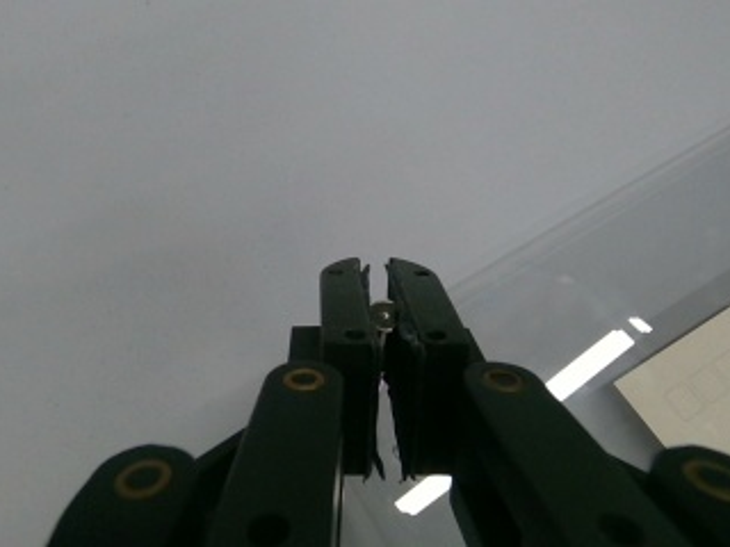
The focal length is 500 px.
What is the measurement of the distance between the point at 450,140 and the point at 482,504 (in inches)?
5.40

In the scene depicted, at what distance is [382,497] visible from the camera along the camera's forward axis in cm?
13.0

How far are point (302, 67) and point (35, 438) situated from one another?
14.6 centimetres

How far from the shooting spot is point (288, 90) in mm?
174

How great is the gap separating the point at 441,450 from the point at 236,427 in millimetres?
76

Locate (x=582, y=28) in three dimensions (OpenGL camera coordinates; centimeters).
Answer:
(8.8, 10.0, -20.9)

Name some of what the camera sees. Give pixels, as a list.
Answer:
- clear plate (637, 263)

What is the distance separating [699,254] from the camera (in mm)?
187

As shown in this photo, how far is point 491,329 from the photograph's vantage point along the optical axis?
0.162m

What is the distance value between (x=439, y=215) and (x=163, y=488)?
134mm

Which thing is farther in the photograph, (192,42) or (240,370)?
(192,42)

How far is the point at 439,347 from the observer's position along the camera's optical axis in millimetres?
79

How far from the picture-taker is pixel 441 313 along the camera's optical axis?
8.8 cm

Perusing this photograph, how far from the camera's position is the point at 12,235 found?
0.461 ft

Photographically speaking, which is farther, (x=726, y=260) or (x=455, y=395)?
(x=726, y=260)

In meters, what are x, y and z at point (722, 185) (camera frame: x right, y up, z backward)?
(0.135, 0.033, -0.198)

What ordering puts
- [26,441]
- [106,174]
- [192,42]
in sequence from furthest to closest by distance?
[192,42], [106,174], [26,441]

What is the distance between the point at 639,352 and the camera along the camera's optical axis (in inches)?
6.70
